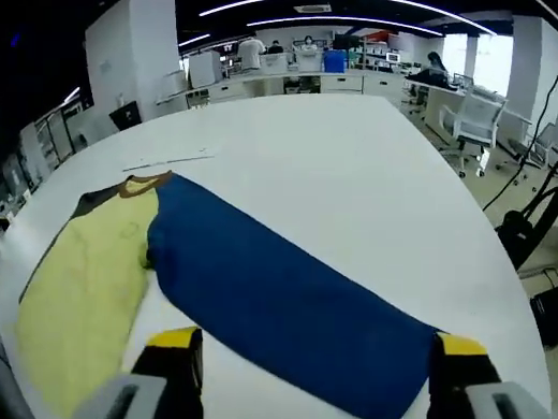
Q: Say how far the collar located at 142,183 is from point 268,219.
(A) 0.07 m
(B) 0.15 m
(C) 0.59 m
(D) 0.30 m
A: (D)
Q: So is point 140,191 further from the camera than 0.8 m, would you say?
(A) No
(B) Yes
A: (A)
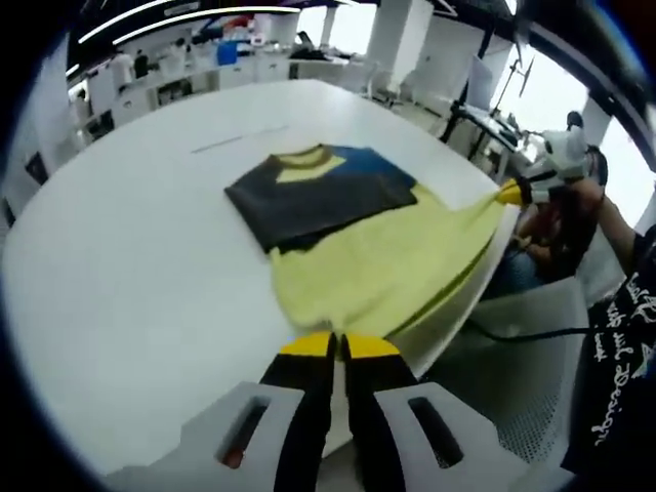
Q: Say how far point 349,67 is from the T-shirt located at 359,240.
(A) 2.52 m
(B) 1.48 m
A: (A)
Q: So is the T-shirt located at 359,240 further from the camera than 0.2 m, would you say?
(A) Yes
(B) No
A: (A)
